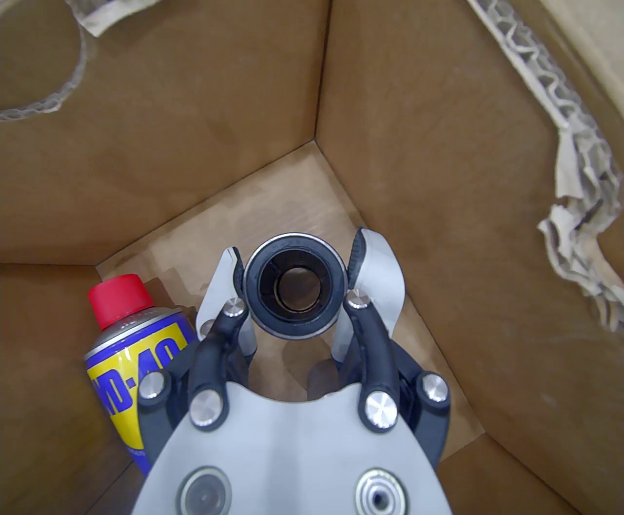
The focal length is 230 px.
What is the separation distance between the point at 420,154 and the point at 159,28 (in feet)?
0.337

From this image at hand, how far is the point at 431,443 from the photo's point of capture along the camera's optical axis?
56mm

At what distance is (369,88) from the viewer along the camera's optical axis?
10.1cm

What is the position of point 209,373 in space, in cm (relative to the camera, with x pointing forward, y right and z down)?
(6.7, -2.8, 3.7)

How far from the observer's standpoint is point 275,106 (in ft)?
0.443

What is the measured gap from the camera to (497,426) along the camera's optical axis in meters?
0.151

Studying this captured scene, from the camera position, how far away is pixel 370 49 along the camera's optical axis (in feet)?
0.285

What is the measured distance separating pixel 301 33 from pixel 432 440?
154mm

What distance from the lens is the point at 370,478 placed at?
4.6cm

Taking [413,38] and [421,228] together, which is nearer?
[413,38]

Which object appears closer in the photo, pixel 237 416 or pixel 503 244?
pixel 237 416

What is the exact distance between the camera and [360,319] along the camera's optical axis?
8.0 cm

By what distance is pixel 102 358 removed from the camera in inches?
4.80

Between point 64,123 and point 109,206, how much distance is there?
66 mm

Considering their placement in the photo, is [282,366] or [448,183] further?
[282,366]

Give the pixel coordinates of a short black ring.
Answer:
[298,323]

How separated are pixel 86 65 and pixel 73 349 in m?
0.163

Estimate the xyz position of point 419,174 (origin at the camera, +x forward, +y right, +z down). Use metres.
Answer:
(0.102, 0.051, -0.032)

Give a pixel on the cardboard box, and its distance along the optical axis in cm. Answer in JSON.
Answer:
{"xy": [415, 147], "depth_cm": 9.5}
